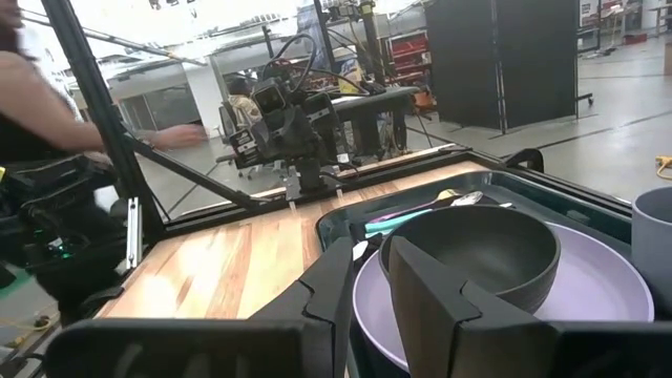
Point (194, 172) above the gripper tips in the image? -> yes
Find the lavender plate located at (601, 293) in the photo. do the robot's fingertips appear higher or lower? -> higher
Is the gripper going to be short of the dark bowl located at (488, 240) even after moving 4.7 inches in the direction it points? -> yes
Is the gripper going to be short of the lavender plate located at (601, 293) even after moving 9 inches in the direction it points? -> no
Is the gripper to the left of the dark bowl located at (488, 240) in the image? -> yes
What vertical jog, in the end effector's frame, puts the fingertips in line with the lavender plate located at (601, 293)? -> down 5.4 inches
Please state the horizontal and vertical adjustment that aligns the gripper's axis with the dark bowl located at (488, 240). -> right 5.7 inches and down 4.5 inches
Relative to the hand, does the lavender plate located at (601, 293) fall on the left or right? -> right
